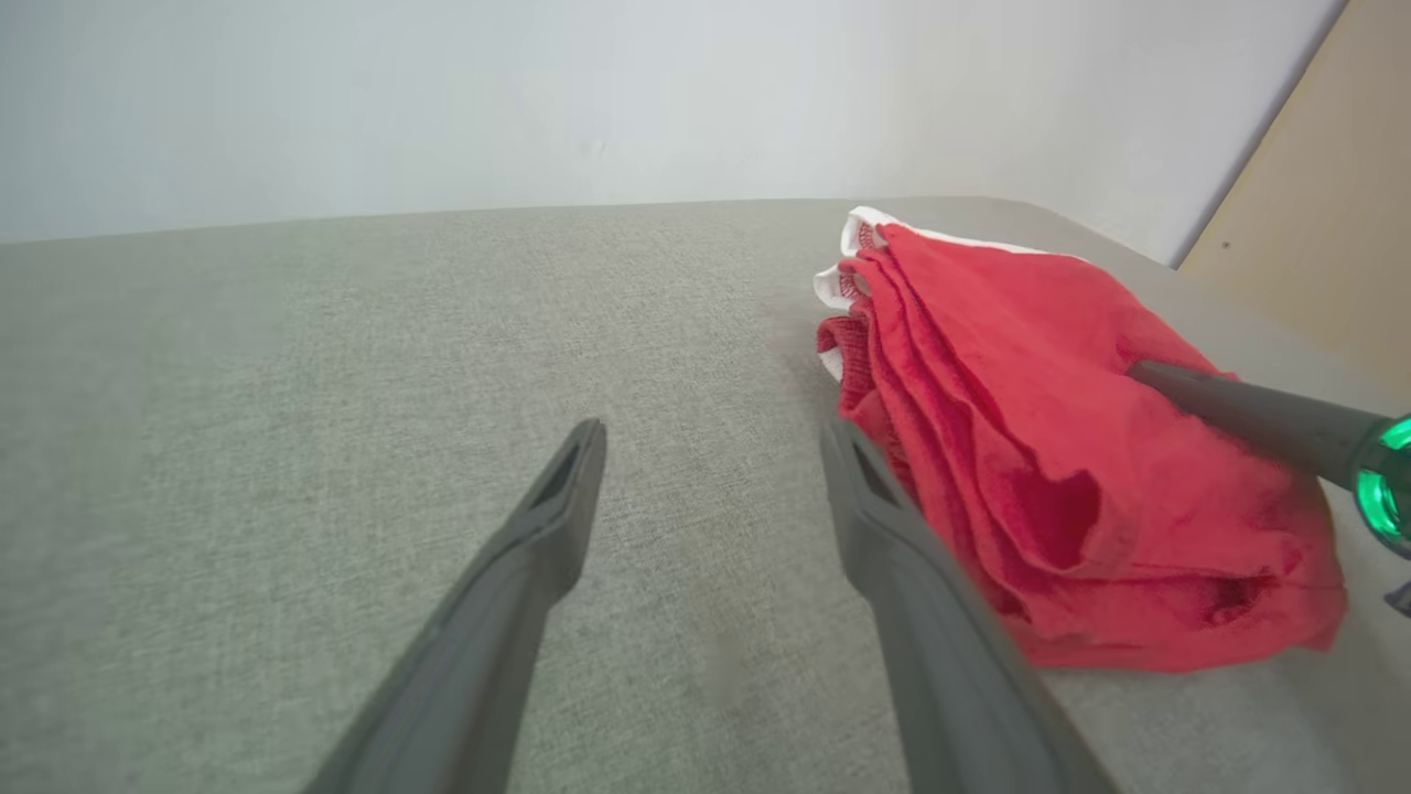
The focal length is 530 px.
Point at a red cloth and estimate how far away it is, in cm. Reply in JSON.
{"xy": [1099, 560], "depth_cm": 14.0}
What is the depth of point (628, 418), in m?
0.20
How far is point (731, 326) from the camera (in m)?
0.25
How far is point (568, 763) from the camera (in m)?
0.12
